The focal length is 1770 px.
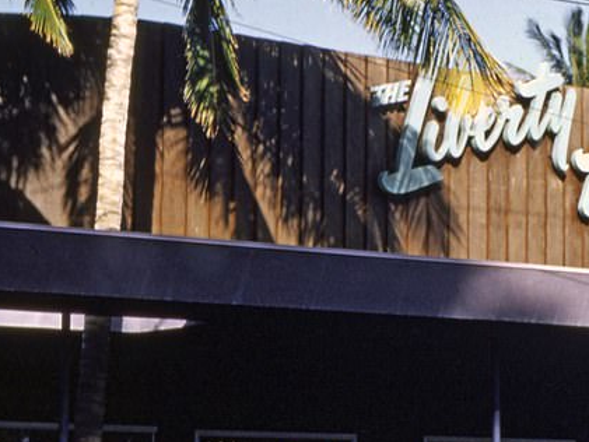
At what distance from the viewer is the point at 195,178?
69.9ft

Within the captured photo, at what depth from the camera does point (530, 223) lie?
23765mm

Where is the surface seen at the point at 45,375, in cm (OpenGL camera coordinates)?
(-271, -169, -1971)

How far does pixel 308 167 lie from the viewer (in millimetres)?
22209

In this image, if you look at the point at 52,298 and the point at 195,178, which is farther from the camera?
the point at 195,178

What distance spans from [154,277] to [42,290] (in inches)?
38.4

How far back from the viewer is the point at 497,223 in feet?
77.2

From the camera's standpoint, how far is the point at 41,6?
17.4 metres

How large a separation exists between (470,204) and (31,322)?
714 cm

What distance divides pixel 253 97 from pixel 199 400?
3862 mm

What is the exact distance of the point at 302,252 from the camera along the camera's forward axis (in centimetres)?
1588

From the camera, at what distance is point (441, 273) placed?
651 inches

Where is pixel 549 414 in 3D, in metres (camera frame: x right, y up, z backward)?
(3.25, -2.48, -22.49)

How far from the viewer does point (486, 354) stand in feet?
67.3

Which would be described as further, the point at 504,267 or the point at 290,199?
the point at 290,199

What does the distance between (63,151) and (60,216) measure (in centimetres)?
74

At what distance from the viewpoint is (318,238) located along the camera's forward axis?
2228 centimetres

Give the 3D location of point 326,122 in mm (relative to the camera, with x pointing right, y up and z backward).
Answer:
(406, 1240, -22368)

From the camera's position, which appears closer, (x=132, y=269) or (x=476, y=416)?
(x=132, y=269)

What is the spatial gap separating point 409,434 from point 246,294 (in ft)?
21.5

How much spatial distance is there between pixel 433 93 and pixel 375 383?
13.0 feet
